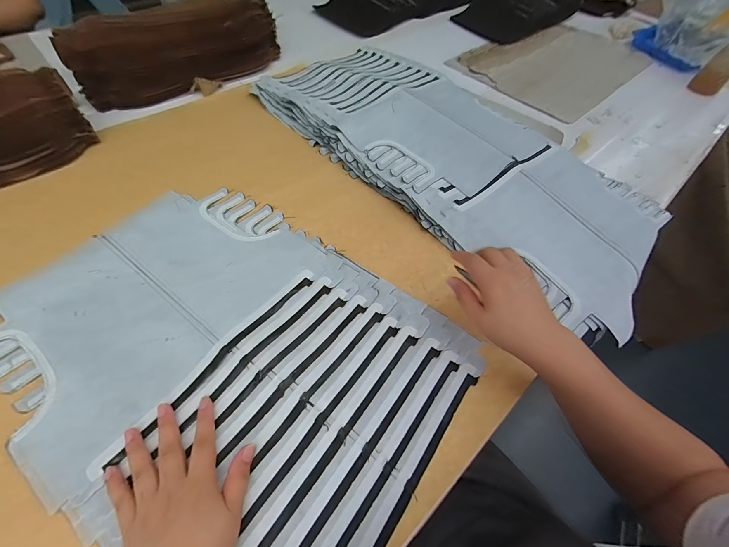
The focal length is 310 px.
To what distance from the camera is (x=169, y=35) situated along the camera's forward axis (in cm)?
58.6

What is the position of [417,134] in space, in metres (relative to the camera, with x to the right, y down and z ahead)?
(0.097, -0.255, 0.565)

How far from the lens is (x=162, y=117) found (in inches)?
24.42

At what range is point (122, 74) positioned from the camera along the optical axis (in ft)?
1.89

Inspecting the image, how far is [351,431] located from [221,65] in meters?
0.76

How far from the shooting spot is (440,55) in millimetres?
830

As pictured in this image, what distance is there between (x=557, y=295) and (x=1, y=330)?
68.7cm

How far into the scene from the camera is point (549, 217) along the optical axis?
1.562ft

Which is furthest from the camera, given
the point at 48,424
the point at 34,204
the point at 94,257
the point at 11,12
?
the point at 11,12

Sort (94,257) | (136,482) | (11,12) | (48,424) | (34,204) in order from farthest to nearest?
(11,12) → (34,204) → (94,257) → (48,424) → (136,482)

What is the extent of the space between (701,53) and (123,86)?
1.39 m

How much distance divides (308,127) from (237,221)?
25.6 cm

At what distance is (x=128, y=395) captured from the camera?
32.2 cm

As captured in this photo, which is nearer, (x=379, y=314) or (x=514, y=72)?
(x=379, y=314)

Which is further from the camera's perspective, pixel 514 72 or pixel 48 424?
pixel 514 72

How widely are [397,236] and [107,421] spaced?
408 millimetres

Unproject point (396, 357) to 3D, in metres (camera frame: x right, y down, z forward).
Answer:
(0.038, 0.101, 0.368)

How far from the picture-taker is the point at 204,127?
2.073 ft

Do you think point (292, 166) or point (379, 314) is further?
point (292, 166)

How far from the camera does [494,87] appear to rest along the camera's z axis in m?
0.77

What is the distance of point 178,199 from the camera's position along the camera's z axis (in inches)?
19.10

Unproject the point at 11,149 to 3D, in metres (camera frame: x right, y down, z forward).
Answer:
(-0.534, -0.187, 0.463)

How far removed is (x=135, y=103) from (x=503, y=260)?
2.419 feet
